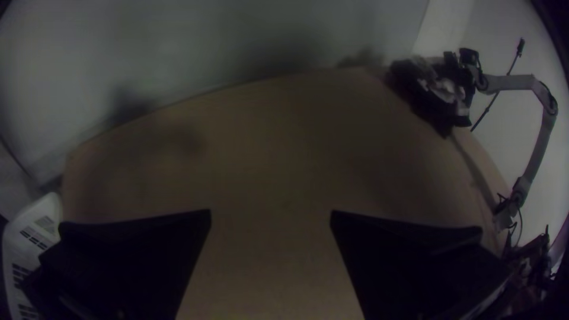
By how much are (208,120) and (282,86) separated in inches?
8.04

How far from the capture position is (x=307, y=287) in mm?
229

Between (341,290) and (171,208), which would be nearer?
(341,290)

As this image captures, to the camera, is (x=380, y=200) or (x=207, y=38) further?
(x=207, y=38)

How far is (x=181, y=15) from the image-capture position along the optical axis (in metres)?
0.355

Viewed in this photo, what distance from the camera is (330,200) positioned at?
0.308 m

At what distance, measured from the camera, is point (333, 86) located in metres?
0.502

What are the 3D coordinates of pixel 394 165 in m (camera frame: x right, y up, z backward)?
(0.250, -0.002, -0.358)

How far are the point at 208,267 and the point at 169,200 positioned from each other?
0.398 ft

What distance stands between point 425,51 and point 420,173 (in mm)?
1107

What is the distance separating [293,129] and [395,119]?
0.943 ft

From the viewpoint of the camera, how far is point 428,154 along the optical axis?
1.268 ft

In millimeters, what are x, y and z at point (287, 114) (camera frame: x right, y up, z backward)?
(35, 102, -416)

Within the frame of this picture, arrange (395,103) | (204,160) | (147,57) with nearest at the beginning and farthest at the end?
(204,160)
(147,57)
(395,103)

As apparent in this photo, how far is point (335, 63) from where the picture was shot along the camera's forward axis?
70.3cm

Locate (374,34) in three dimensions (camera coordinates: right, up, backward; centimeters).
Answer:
(43.4, 54.0, -64.7)

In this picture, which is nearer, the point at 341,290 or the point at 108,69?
the point at 341,290

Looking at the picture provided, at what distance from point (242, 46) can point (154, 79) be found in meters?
0.257

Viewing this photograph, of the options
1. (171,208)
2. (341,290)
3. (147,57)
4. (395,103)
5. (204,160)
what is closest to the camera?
(341,290)

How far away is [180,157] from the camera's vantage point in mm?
337

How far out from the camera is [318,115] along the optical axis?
0.424m

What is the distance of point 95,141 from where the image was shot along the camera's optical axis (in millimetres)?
344

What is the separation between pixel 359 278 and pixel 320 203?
0.232 m
